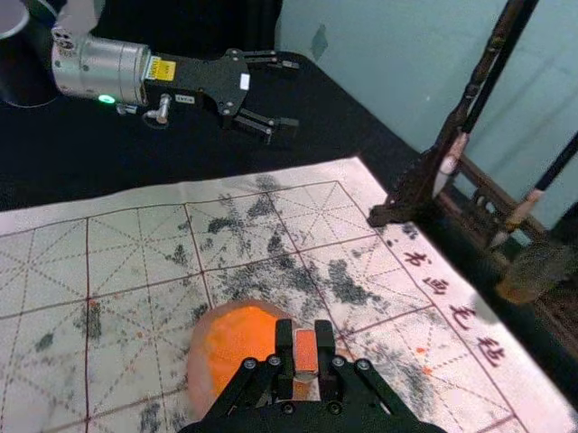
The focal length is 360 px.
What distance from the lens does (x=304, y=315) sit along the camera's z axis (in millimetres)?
315

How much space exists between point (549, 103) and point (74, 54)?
459 mm

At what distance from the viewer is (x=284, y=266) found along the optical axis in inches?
13.89

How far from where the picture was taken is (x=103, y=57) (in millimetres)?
313

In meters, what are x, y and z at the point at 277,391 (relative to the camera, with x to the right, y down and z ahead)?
(-0.004, 0.070, 0.142)

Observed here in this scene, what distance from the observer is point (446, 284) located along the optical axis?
13.97 inches

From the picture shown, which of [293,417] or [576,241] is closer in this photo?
[293,417]

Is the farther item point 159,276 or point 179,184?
point 179,184

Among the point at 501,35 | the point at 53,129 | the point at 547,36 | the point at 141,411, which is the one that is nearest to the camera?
the point at 141,411

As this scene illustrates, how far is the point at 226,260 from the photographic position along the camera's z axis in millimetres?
350

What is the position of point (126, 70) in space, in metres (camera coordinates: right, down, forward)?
(-0.143, -0.131, 0.317)

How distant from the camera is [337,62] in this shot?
69.0 centimetres

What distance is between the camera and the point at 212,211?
0.40 metres

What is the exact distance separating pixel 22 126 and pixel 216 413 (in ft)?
1.72

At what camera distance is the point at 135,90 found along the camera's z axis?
0.32 m

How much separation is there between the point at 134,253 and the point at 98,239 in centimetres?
4.0

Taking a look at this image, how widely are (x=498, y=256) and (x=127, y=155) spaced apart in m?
0.43
